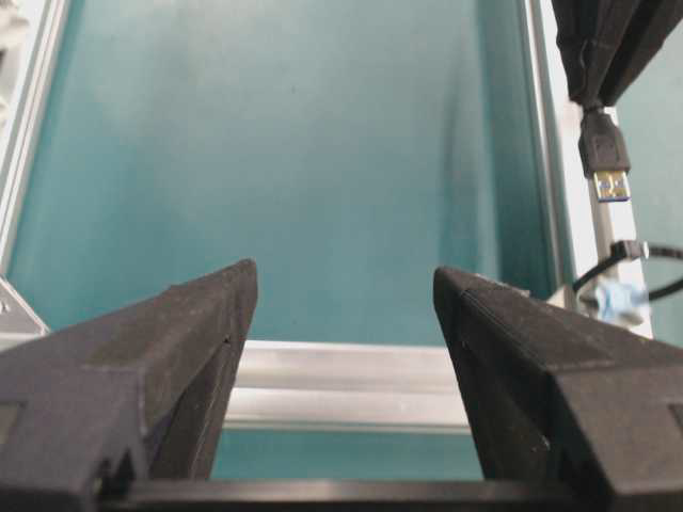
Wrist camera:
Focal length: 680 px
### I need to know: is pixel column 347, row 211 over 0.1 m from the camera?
Yes

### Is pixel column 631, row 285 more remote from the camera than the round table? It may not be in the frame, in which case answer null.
null

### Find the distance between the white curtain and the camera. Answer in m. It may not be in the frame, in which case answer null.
null

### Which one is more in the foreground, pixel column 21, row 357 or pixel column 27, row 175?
pixel column 21, row 357

